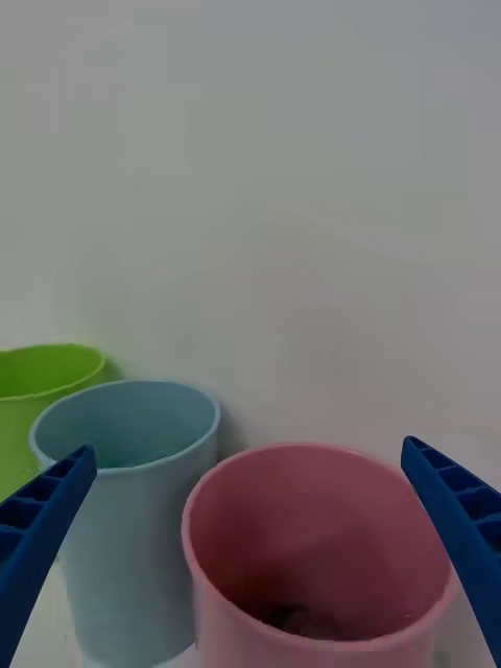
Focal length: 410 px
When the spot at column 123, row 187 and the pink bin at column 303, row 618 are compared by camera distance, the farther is the spot at column 123, row 187.
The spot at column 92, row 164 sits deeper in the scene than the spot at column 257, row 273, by 97 millimetres.
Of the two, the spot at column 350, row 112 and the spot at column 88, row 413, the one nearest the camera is the spot at column 350, row 112.
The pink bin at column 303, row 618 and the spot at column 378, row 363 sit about 232 millimetres from each other.
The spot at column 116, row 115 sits 421 millimetres from the camera.
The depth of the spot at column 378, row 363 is 313 millimetres.
